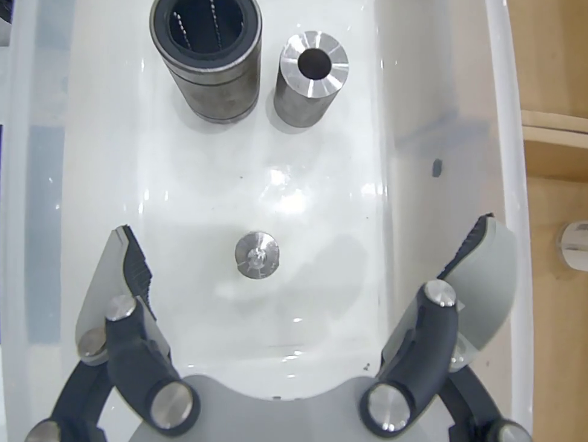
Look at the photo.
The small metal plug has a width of 2.3 cm.
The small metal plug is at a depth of 15.0 cm.
